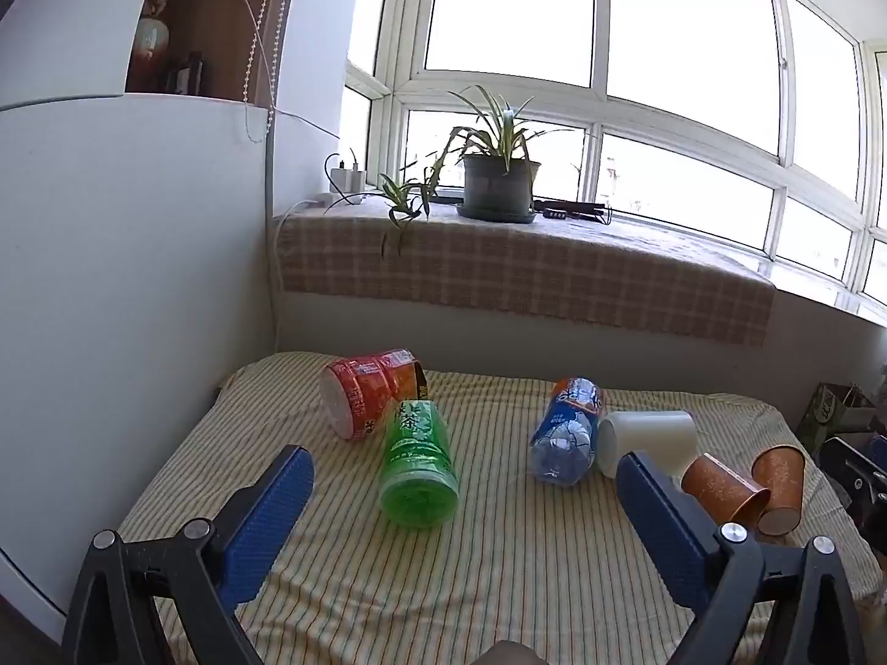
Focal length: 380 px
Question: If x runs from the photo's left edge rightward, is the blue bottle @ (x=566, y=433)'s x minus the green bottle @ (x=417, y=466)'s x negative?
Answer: no

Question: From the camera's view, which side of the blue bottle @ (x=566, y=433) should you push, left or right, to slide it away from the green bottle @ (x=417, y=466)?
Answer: left

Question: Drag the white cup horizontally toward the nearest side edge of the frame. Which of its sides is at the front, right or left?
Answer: right

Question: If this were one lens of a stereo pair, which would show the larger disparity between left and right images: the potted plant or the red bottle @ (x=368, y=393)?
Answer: the red bottle

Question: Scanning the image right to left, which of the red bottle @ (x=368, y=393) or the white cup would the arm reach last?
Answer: the red bottle

